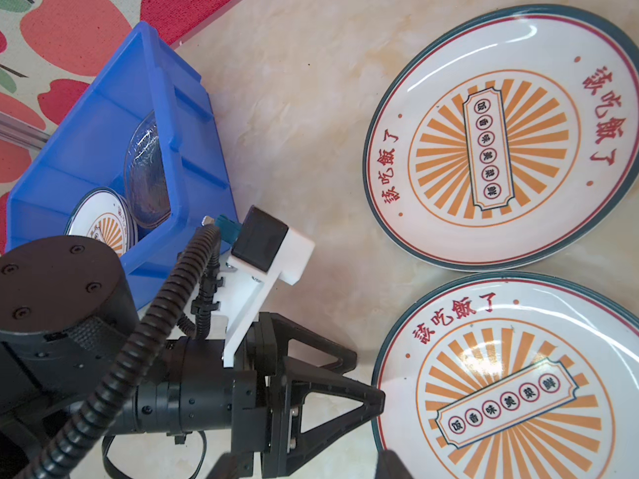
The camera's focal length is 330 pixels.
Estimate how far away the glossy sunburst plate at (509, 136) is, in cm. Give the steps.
Physical span ≈ 17.7 cm
Edges: (436, 41), (583, 233)
Span in pixels = √((583 - 436)² + (233 - 41)²) = 242 px
Depth = focal length × physical span / span in pixels = 330 × 17.7 / 242 = 24.1 cm
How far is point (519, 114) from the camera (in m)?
0.239
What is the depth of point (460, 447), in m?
0.236
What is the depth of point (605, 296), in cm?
19.5
